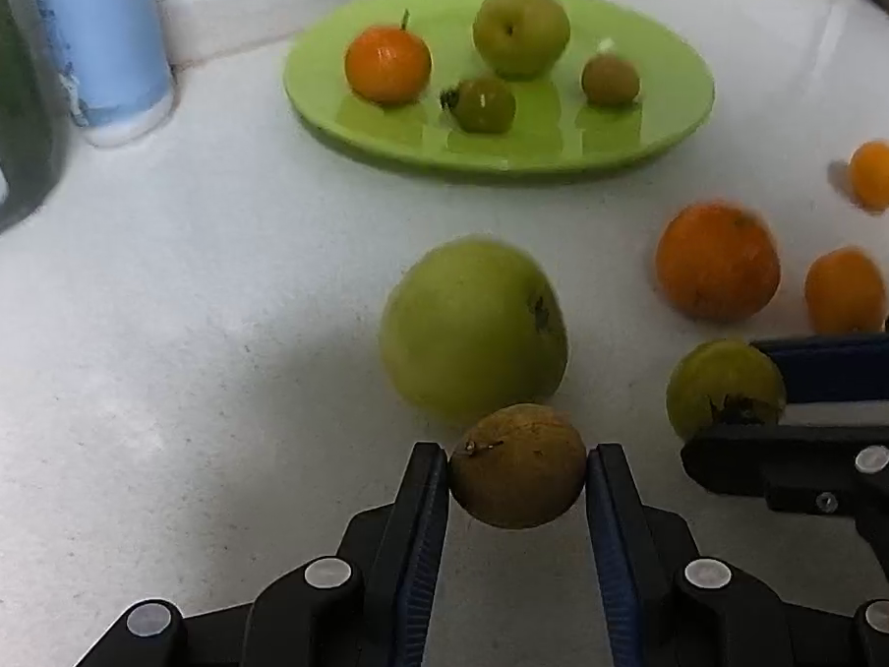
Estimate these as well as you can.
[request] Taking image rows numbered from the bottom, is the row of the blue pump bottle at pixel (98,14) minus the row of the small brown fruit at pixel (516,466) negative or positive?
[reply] positive
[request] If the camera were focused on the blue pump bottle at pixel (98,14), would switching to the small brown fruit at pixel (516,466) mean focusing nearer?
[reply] yes
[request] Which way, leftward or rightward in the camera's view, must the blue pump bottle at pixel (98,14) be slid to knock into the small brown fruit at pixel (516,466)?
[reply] rightward
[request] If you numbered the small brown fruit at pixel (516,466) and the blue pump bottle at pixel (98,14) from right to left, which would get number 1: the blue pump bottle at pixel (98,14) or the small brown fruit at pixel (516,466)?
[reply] the small brown fruit
